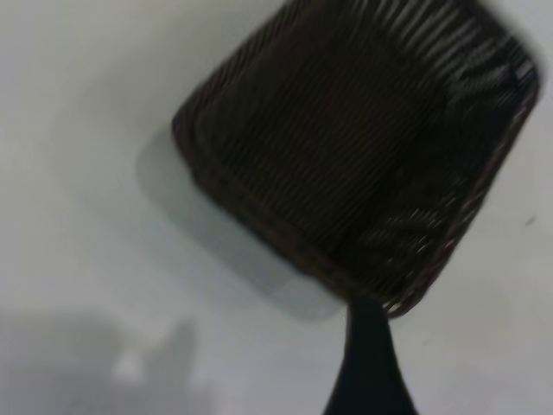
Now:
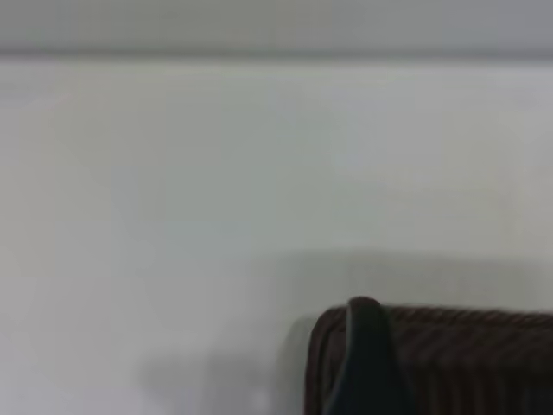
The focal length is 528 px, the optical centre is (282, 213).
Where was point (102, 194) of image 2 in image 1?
out of view
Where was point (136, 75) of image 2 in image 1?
out of view
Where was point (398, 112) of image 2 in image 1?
out of view
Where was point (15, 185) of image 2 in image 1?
out of view
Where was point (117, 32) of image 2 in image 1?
out of view
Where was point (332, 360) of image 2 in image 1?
on the gripper
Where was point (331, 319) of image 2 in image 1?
on the gripper
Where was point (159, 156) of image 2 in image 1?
out of view
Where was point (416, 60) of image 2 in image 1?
out of view
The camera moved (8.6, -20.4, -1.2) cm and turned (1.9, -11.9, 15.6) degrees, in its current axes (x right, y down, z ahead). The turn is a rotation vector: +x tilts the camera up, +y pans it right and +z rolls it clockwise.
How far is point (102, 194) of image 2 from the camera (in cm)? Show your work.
Match in image 1: out of view, so can't triangulate
Estimated depth ~ 48.8 cm
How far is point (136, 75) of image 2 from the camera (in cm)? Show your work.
Match in image 1: out of view, so can't triangulate
Estimated depth ~ 52.7 cm
